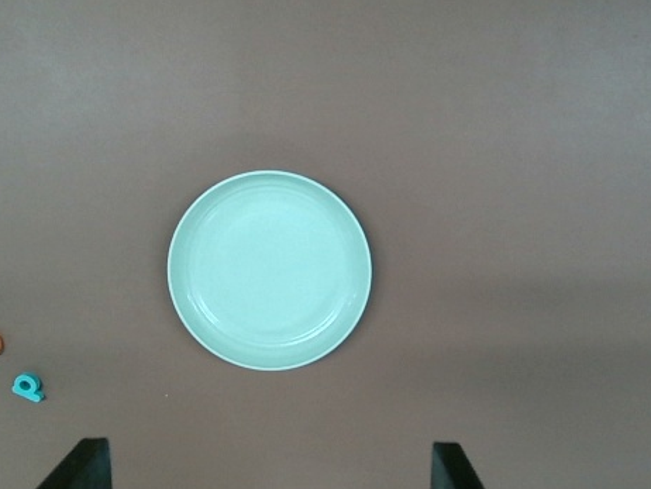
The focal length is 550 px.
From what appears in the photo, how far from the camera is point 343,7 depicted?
0.519 meters

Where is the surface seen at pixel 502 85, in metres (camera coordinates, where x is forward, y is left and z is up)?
(0.530, -0.170, 0.153)

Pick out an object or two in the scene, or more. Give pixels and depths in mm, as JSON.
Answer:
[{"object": "green plate", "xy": [269, 268], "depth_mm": 549}]

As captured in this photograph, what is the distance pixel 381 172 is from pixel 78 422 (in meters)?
0.419

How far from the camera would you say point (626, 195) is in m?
0.547

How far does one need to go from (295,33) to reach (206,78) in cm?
9.5

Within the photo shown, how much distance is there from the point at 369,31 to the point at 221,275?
0.277 metres

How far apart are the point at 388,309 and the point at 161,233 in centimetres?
24.4

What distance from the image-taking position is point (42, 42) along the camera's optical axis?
1.707ft

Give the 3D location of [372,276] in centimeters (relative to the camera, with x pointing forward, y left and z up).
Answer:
(55.7, -4.8, -3.3)

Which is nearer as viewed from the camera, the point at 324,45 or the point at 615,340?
the point at 324,45

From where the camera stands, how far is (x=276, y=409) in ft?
1.895

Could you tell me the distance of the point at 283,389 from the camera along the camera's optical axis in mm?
574

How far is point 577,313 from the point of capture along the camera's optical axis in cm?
56.4

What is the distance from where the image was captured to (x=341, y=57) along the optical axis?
0.525 meters

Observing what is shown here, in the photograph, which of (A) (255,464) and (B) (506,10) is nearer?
(B) (506,10)

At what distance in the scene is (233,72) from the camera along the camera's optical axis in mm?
526
